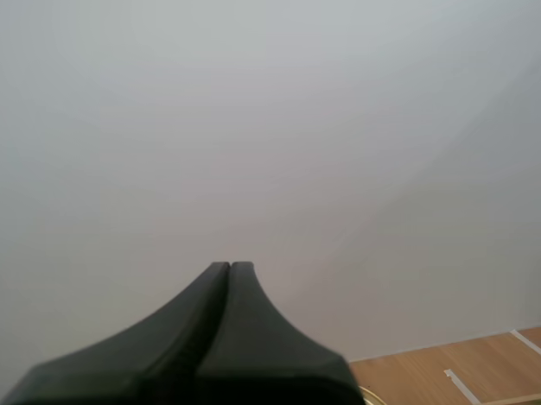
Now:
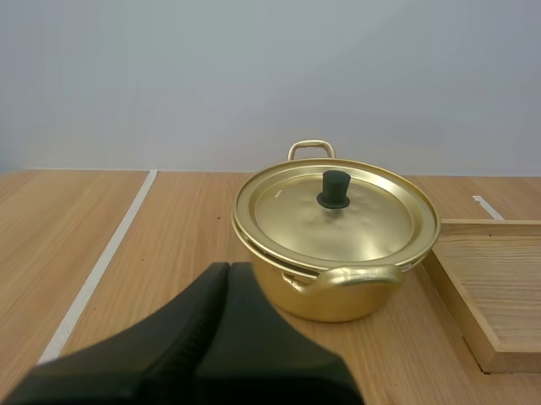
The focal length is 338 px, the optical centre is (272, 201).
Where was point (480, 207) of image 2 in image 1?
[453, 385]
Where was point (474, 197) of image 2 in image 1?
[446, 372]
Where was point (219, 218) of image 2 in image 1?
out of view
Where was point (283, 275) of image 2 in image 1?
out of view
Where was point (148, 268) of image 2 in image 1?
out of view
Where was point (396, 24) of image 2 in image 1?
[344, 255]
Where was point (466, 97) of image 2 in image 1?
[412, 290]
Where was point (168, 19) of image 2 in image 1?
[176, 282]
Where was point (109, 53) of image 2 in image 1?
[131, 312]
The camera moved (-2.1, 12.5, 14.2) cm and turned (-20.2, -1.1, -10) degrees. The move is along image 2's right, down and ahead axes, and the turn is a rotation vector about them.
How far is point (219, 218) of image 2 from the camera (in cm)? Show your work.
Same point in image 1: out of view, so can't triangulate
Depth by eye ≈ 39.8 cm
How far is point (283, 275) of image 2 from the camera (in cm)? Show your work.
Same point in image 1: out of view, so can't triangulate
Depth by eye ≈ 24.0 cm
